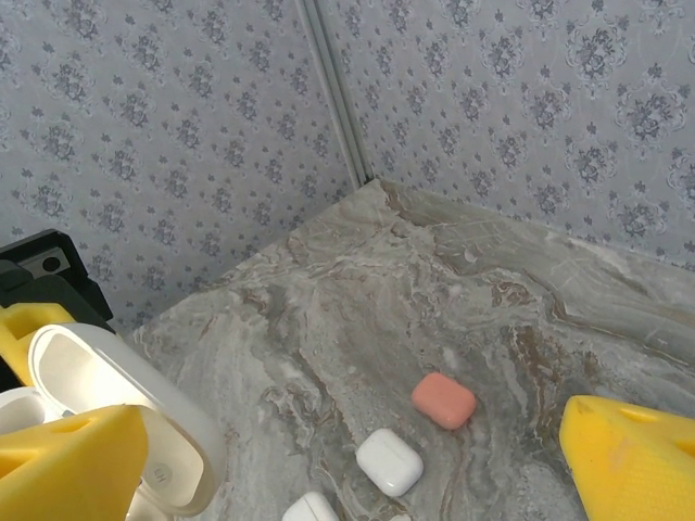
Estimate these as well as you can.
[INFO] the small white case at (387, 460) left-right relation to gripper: right
